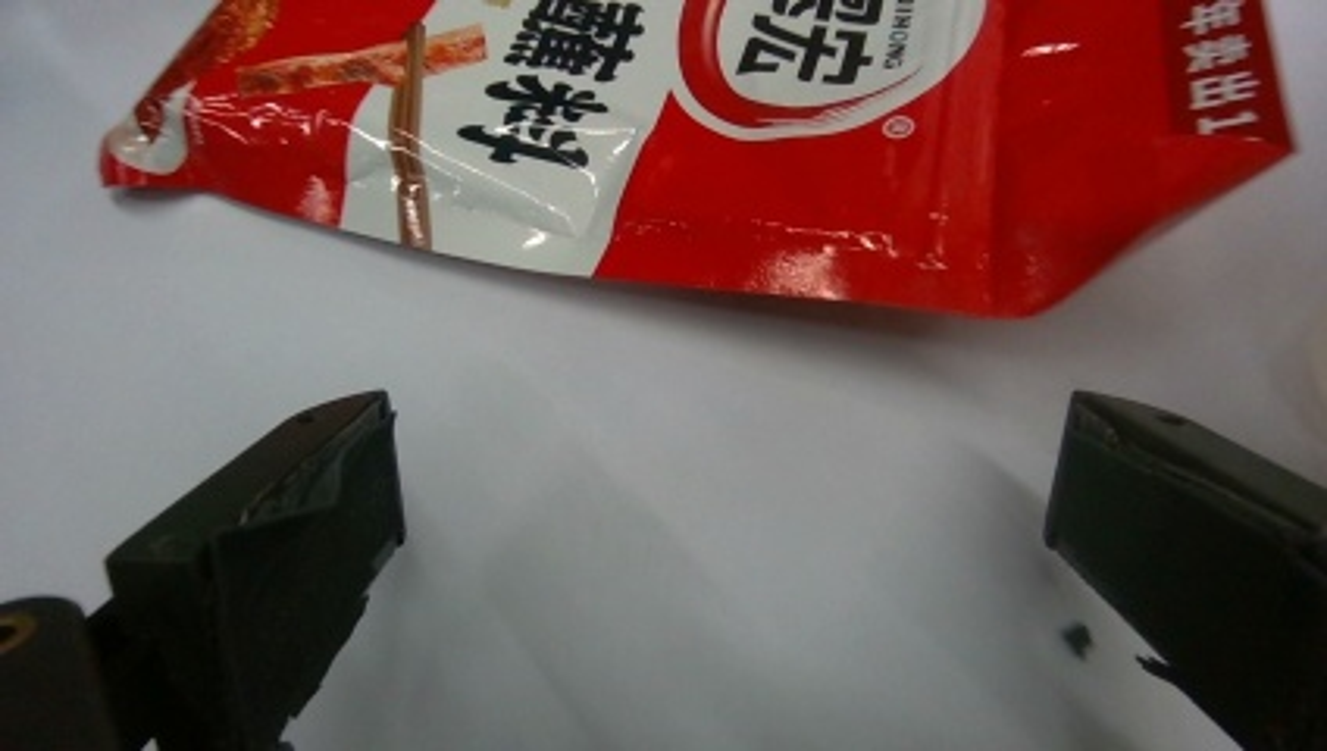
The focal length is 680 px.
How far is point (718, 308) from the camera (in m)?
0.13
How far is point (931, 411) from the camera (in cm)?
11.3
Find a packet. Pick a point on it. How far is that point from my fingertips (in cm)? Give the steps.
Where the fingertips would meet: at (716, 414), depth ≈ 11.2 cm
Packet: at (887, 151), depth ≈ 12.3 cm
Ahead = object depth - fingertip depth = 12.3 - 11.2 = 1.1 cm
Right of the fingertips ≈ 3.2 cm
Down from the fingertips ≈ -4.7 cm
Straight-line distance = sqrt(ahead^2 + right^2 + down^2) = sqrt(1.1^2 + 3.2^2 + (-4.7)^2) = 5.8 cm
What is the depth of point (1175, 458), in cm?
6.9
